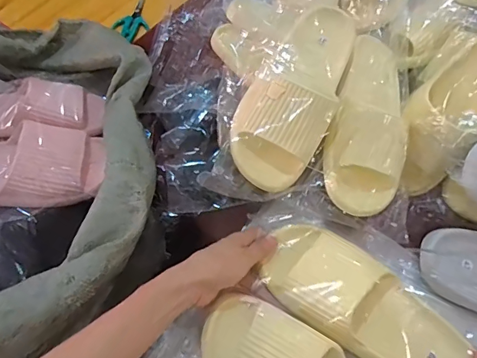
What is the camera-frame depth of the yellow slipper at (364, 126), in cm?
53.1
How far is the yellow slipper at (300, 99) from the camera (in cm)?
51.1
